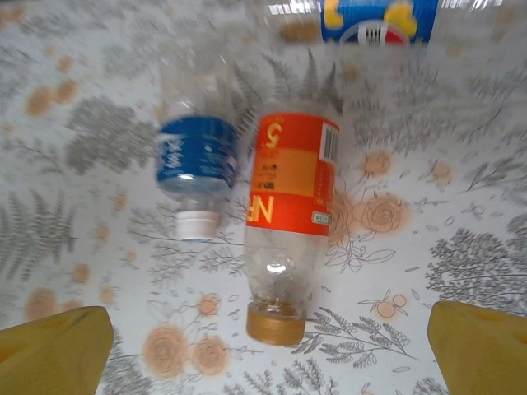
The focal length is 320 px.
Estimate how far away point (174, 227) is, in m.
0.29
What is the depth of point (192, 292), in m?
0.27
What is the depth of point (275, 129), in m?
0.21
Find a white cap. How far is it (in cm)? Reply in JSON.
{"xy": [197, 225], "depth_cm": 23.3}
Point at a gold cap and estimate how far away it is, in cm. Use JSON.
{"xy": [276, 327], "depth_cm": 20.3}
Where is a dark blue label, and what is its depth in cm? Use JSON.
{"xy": [379, 17], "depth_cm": 22.0}
